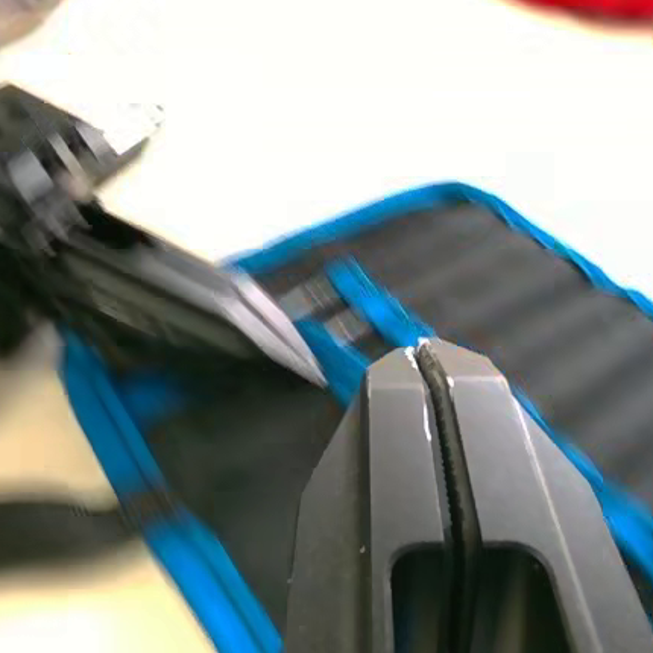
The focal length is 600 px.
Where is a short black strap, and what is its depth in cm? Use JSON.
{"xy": [20, 533], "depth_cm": 12.7}
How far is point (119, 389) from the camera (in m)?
0.154
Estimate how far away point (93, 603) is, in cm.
12.0
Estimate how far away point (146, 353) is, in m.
0.144
